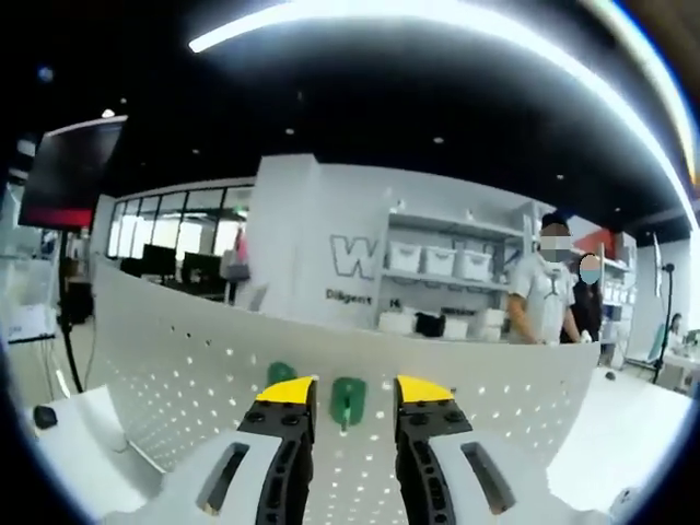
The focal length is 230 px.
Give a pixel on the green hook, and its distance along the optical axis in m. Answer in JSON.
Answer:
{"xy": [348, 403], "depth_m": 0.155}

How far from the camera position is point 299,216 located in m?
2.64

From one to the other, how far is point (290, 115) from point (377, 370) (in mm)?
2649

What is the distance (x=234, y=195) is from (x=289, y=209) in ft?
5.02

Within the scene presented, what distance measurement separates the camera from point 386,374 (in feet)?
0.50

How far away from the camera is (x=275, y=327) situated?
16.2cm

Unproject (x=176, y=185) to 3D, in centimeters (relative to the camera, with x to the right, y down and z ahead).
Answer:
(-364.1, -174.6, 348.4)

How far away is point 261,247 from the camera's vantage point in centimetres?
263.5

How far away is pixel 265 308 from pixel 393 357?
2.71 m

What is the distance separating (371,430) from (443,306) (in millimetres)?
2555

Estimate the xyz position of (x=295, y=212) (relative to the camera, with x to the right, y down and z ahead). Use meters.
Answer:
(-0.696, -0.689, 2.651)

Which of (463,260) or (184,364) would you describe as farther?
(463,260)

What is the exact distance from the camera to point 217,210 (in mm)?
3418

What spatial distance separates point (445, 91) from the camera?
1.45 m

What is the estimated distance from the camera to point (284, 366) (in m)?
0.16

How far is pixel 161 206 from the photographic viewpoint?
3543 millimetres

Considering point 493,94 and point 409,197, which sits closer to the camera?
point 493,94

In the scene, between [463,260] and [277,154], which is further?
[277,154]

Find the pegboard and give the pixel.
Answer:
(164, 373)
